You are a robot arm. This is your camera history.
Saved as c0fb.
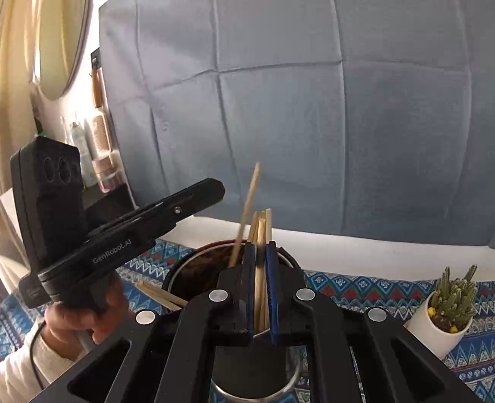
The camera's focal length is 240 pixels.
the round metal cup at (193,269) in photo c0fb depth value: 0.192 m.
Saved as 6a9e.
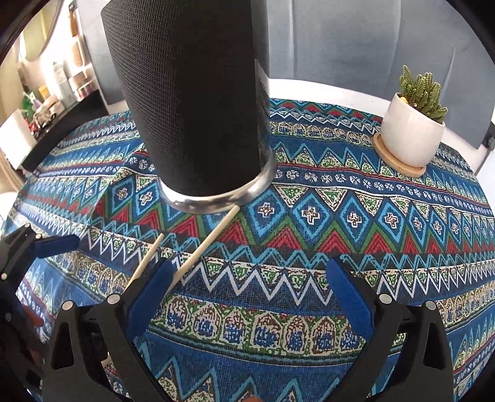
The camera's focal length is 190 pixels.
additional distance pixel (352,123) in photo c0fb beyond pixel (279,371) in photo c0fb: 0.152 m.
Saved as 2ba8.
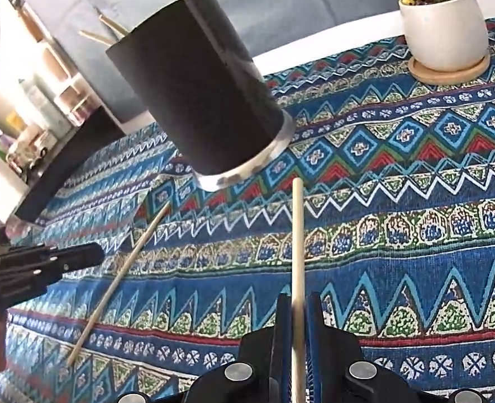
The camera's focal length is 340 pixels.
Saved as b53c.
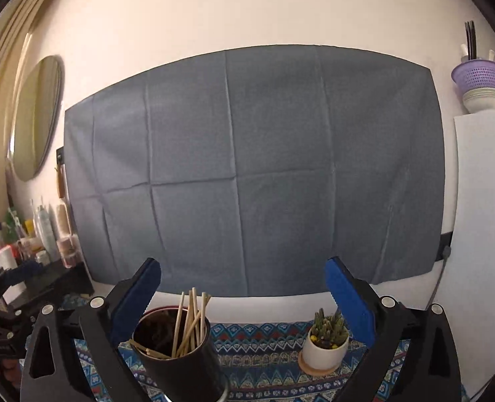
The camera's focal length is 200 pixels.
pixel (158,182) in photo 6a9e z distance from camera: 0.167 m.
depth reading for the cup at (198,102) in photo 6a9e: 0.086 m.
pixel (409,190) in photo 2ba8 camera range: 0.195 m.
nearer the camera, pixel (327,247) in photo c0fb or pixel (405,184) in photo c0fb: Pixel (405,184) in photo c0fb.
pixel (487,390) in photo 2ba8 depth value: 0.099 m.
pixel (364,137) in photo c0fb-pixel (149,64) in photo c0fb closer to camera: Pixel (364,137) in photo c0fb.
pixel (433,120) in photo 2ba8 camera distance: 0.226 m.
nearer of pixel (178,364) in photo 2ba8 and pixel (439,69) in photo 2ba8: Pixel (178,364) in photo 2ba8.
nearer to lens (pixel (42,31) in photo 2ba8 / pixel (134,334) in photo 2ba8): Pixel (134,334) in photo 2ba8.
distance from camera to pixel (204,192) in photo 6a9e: 0.140 m.
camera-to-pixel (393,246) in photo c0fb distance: 0.370 m.
